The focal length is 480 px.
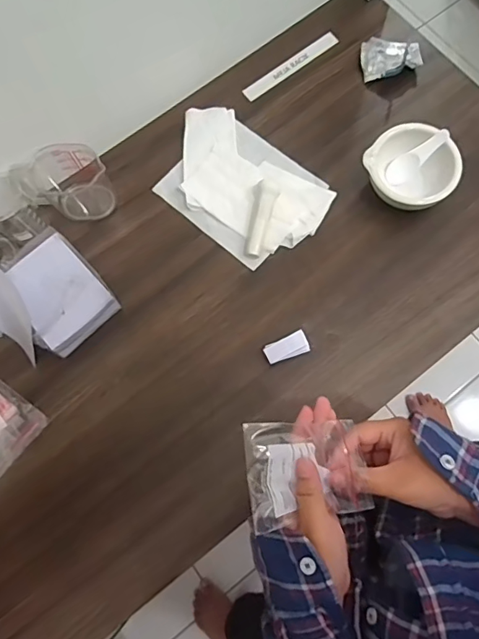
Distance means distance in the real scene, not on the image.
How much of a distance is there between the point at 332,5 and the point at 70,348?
0.556 metres

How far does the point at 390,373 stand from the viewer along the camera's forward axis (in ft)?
1.713

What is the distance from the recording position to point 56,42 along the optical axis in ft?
1.706

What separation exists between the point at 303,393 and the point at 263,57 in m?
0.435

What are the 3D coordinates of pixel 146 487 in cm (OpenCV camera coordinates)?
(-9.6, 17.6, 51.5)

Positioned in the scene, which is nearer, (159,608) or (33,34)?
(33,34)

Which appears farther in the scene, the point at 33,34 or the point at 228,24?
the point at 228,24

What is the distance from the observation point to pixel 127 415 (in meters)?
0.531

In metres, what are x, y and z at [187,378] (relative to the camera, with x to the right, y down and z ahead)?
(-0.057, 0.066, 0.539)

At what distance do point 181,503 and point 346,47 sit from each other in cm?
59.4

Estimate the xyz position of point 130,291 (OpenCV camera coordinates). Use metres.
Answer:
(-0.126, -0.033, 0.566)

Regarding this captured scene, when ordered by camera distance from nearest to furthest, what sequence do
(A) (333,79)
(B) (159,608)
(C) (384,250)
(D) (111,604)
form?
(D) (111,604) < (C) (384,250) < (A) (333,79) < (B) (159,608)

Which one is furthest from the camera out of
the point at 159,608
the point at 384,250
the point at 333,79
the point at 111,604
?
the point at 159,608

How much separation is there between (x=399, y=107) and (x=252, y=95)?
187mm

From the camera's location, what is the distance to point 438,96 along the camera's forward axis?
58.9 cm

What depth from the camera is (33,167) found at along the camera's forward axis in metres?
0.539

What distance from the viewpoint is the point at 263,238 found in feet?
1.824

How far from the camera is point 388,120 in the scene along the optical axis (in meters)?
0.594

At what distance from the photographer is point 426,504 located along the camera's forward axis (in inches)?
13.42

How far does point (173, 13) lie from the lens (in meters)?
0.543

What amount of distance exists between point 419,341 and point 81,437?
379 mm

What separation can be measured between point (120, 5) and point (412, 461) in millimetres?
542

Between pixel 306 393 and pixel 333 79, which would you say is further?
pixel 333 79
